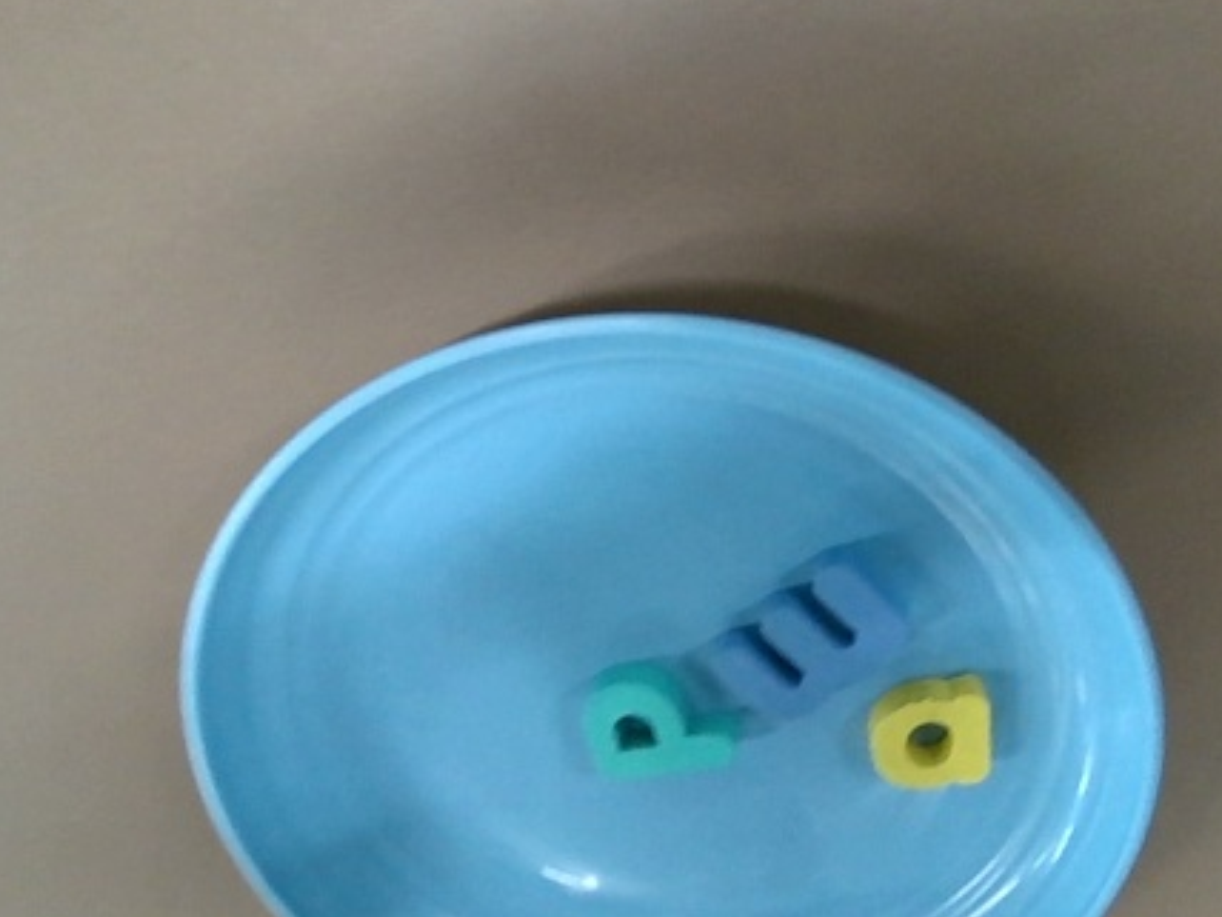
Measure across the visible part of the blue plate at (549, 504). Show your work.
True size ≈ 19.1 cm
Opposite edges: (184, 704), (1160, 704)
Size in pixels = 1160 - 184 = 976 px
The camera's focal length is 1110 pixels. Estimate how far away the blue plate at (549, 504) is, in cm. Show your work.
Depth = focal length × true size / size in pixels = 1110 × 19.1 / 976 = 21.7 cm
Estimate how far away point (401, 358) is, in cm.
21.4
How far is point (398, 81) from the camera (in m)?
0.189
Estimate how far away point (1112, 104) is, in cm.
18.0
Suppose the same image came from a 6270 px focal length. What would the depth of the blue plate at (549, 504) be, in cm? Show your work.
Depth = focal length × true size / size in pixels = 6270 × 19.1 / 976 = 122.7 cm
